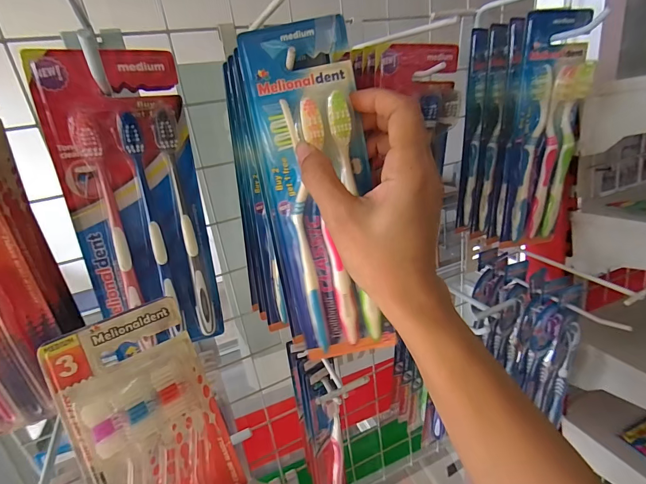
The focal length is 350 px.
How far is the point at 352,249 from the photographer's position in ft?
0.666

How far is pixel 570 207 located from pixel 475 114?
0.207 metres

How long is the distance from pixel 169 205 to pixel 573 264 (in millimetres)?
534

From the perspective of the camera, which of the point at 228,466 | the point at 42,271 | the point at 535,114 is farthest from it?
the point at 535,114

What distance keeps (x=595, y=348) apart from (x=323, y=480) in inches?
16.57

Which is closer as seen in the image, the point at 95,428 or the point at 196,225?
the point at 95,428

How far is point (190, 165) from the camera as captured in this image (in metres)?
0.265

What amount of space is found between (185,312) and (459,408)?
214 mm

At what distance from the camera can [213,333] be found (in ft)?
0.992

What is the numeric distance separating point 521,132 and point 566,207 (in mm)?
189

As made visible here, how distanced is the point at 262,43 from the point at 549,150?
0.316 metres

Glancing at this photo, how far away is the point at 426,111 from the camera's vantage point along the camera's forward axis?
0.287m

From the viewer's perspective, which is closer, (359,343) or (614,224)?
(359,343)

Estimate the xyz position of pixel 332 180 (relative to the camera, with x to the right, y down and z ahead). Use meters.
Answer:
(0.006, -0.036, 0.202)

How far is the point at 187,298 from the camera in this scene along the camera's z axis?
0.280 m

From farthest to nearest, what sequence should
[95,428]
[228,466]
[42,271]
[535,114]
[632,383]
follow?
[632,383] → [535,114] → [42,271] → [228,466] → [95,428]

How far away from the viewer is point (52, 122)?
0.214 metres

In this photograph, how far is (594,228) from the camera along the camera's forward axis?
451 millimetres

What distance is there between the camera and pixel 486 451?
0.227 m

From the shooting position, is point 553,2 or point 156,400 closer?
point 156,400

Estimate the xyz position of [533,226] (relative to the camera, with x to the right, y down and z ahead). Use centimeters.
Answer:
(24.6, -1.8, 40.9)

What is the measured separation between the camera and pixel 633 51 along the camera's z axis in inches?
39.00

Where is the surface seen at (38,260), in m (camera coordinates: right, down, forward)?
(-0.204, 0.013, 0.246)
